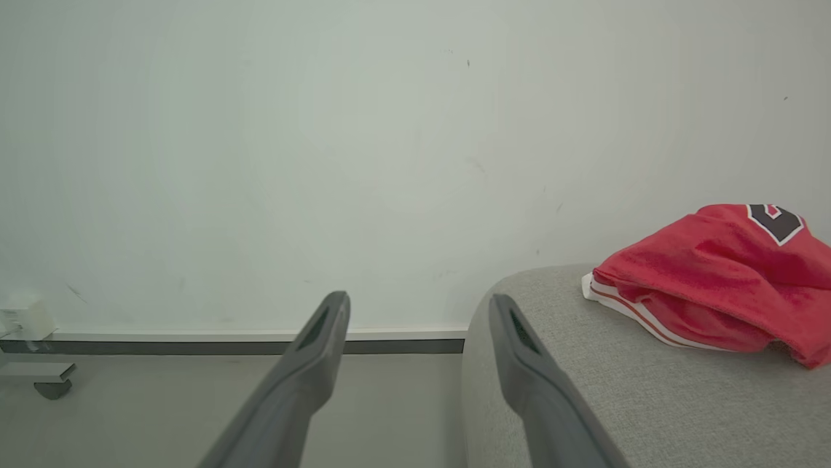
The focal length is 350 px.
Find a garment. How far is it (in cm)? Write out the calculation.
Position in the image: (730, 282)
Opposite edges: (725, 350), (748, 205)
Size in the image = sqrt((748 - 725)^2 + (350 - 205)^2) = 147 px
True size: about 11.5 cm
Distance from the camera = focal length * true size / size in the image = 350 * 11.5 / 147 = 27.4 cm
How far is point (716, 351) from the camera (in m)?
0.28
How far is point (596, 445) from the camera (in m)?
0.06
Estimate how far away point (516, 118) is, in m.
0.60
